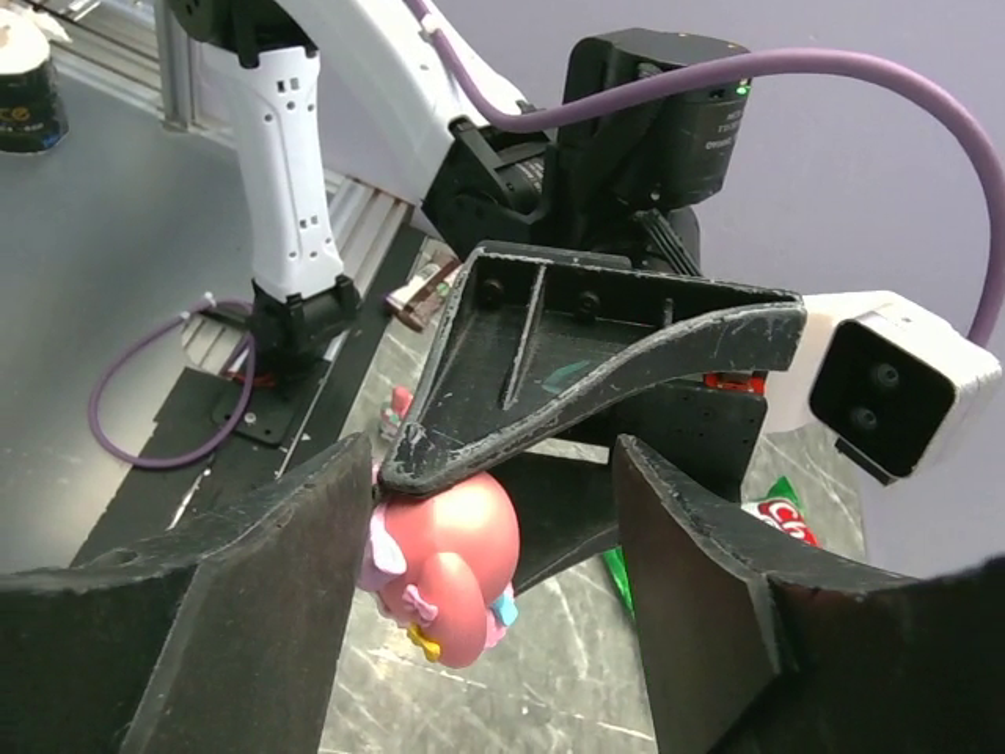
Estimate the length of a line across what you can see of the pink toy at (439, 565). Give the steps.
Real size ≈ 4.0 cm
Edges: (435, 661), (443, 492)
Size in pixels = sqrt((443 - 435)^2 + (661 - 492)^2) = 169 px
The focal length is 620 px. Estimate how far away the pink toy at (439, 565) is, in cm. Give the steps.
Depth = focal length * real size / size in pixels = 620 * 4.0 / 169 = 14.7 cm
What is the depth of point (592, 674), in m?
0.61
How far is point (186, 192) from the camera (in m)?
0.72
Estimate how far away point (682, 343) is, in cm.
16.8
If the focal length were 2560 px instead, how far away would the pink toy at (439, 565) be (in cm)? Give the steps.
Depth = focal length * real size / size in pixels = 2560 * 4.0 / 169 = 60.6 cm
